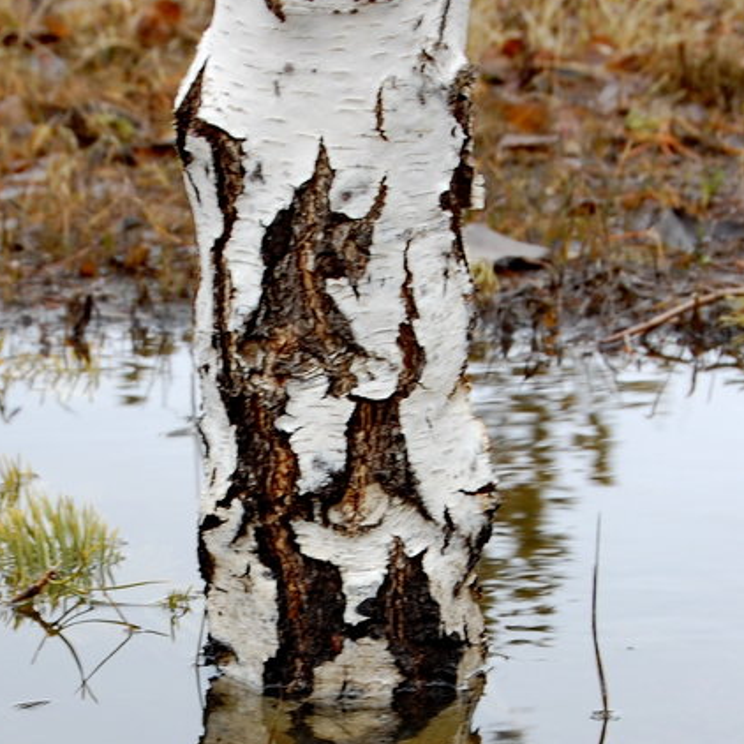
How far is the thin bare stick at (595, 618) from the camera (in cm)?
256.2
